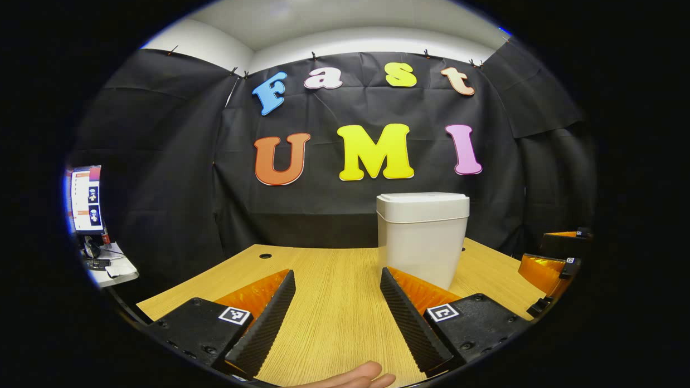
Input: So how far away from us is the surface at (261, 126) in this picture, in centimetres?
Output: 78.8
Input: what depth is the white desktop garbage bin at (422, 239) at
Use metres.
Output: 0.295
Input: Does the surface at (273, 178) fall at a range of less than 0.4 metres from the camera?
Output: No
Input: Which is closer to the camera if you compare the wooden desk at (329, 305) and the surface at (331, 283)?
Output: wooden desk at (329, 305)
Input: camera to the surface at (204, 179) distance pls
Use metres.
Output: 0.682
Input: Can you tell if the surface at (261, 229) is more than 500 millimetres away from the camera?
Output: Yes
